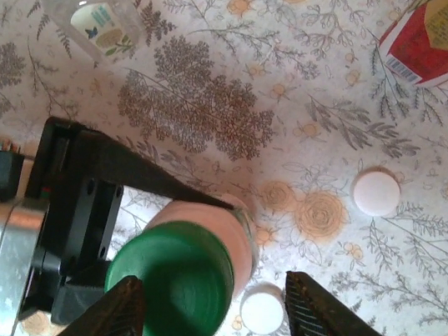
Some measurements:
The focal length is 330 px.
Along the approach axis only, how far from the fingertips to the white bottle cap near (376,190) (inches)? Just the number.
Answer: 6.8
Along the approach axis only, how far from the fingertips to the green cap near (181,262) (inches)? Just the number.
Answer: 0.2
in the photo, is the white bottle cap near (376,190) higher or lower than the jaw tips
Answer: higher
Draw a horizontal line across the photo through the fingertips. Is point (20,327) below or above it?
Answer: below
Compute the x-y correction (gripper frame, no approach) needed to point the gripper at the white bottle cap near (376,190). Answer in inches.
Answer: right: 5.5 / down: 2.4
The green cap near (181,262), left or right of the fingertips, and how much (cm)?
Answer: left: 1.1
